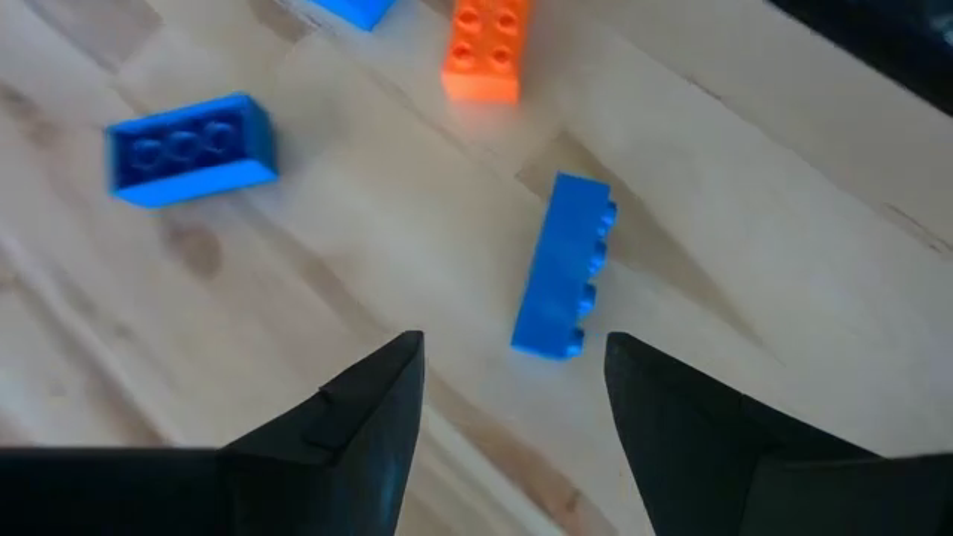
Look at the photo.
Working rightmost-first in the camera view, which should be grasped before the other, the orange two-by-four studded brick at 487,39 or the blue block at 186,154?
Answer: The orange two-by-four studded brick.
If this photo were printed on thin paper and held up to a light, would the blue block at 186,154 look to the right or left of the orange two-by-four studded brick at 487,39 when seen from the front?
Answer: Left.
